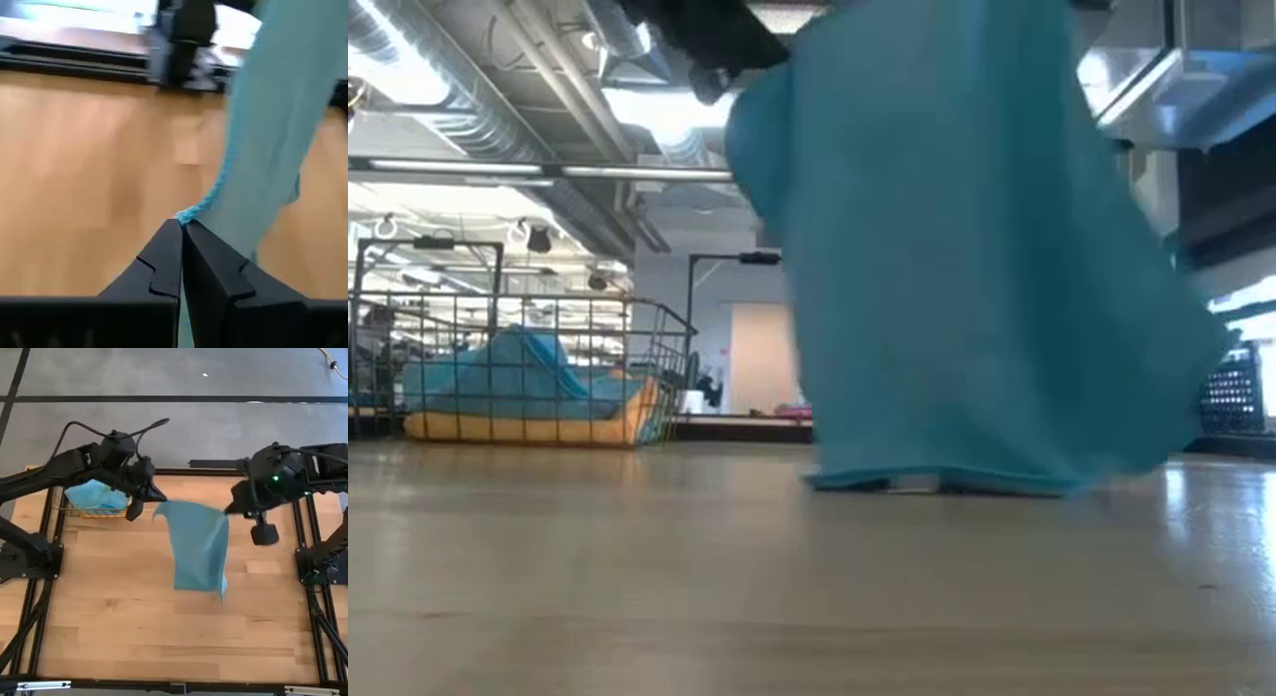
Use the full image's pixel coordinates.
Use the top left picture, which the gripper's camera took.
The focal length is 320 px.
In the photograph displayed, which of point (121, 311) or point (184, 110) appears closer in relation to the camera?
point (121, 311)

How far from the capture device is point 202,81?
638 millimetres

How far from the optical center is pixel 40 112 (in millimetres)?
530

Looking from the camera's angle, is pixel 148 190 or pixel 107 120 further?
pixel 107 120

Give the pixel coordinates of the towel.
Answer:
(187,215)

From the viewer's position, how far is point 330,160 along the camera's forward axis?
23.53 inches

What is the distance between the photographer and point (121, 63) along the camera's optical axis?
64.0cm

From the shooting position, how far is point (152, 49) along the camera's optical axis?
0.67 metres

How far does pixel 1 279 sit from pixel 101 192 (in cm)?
16.9

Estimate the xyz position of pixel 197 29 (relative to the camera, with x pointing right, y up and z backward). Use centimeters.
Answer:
(3.9, 24.5, -54.5)

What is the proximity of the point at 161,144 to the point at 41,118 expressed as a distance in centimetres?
20.5

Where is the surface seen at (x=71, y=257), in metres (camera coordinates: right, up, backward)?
(-0.129, -0.105, -0.391)

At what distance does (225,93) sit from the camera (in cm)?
65.7

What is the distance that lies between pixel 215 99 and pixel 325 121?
230mm

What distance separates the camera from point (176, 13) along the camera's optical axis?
51.9 centimetres

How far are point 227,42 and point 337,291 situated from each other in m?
0.59

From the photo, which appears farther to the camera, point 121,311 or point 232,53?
point 232,53

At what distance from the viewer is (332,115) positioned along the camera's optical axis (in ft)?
2.24
